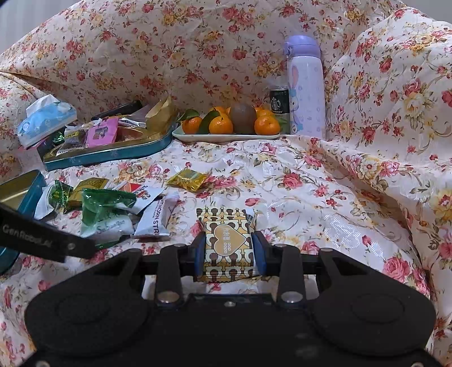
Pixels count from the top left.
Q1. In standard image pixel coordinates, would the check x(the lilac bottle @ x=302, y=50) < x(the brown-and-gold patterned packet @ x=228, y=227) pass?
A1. no

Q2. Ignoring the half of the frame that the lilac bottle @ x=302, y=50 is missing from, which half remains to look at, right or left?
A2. right

